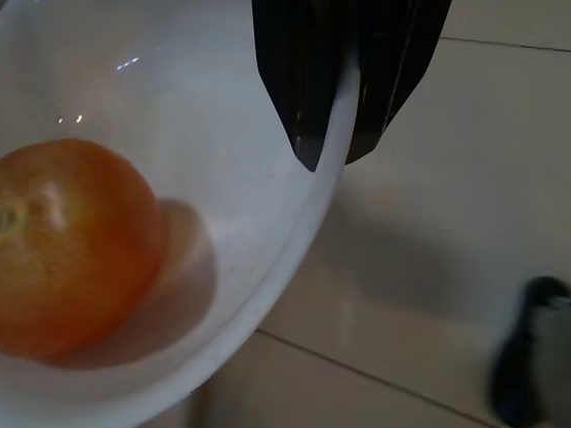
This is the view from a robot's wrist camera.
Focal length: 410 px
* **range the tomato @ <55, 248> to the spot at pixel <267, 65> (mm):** 79
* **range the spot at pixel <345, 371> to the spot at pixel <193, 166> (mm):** 531
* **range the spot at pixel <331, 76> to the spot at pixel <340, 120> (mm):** 8
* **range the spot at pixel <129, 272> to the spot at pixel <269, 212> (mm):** 45
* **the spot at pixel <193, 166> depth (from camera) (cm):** 14.8
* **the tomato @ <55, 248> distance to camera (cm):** 11.1
